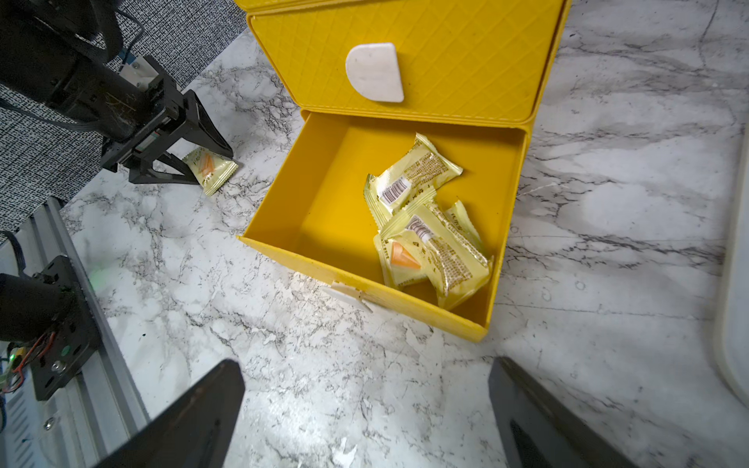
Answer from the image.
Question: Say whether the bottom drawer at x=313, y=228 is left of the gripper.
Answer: yes

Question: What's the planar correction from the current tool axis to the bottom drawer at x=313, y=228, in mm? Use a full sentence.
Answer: The alignment correction needed for the bottom drawer at x=313, y=228 in the end effector's frame is 55 millimetres to the left and 35 millimetres down.

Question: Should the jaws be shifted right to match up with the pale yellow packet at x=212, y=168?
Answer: no

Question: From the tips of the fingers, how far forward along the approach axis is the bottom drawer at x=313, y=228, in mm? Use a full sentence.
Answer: The forward offset of the bottom drawer at x=313, y=228 from the gripper's fingertips along the gripper's pointing direction is 180 millimetres.

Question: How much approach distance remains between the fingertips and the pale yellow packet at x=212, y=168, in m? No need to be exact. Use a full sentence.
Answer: To be level with the pale yellow packet at x=212, y=168, the gripper must still advance 0.28 metres.

